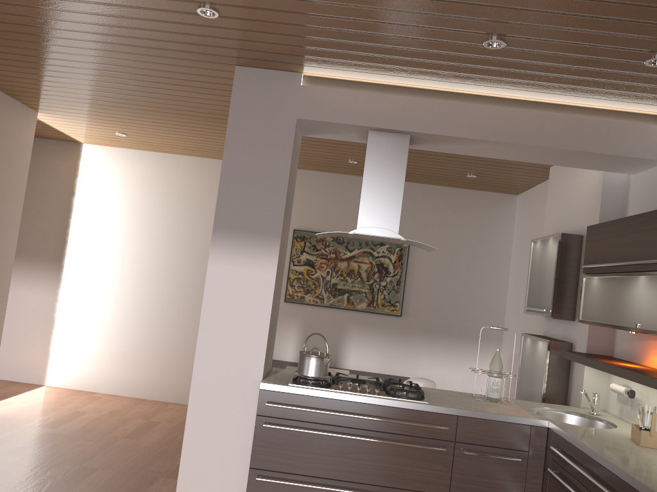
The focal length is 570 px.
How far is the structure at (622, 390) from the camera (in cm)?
332.3
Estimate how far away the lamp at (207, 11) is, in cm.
268.7
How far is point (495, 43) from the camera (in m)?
2.61
